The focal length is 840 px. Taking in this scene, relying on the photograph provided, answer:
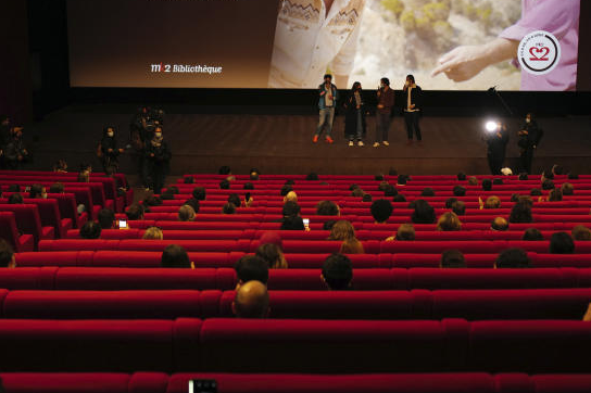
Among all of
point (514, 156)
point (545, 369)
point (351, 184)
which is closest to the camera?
point (545, 369)

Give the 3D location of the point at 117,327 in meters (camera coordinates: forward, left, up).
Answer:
(3.22, 0.66, -0.49)

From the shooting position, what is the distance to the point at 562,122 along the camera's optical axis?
60.5 feet

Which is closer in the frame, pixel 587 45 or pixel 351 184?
pixel 351 184

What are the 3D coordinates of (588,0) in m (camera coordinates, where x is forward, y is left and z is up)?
(18.34, -6.54, 4.39)

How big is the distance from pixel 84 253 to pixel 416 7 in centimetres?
1410

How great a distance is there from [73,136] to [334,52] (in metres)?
5.77

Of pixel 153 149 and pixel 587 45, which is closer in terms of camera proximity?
pixel 153 149

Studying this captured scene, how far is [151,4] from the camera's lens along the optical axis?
1859 centimetres

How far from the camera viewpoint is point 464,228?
768 cm

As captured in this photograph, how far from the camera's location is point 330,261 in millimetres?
4233

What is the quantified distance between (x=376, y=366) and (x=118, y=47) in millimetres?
16848

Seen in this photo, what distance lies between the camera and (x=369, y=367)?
121 inches

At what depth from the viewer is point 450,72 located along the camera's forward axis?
1858 cm

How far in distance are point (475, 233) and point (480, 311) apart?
3.15 metres

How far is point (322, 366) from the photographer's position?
10.2ft

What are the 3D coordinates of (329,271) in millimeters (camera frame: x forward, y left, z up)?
(4242, -173, -378)

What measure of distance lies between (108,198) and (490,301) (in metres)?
8.14

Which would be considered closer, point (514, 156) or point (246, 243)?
point (246, 243)

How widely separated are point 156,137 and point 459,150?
19.0 feet

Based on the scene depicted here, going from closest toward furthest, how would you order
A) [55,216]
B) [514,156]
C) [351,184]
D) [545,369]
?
1. [545,369]
2. [55,216]
3. [351,184]
4. [514,156]

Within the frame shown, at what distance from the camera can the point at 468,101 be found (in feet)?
63.9

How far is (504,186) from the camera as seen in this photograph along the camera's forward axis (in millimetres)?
11580
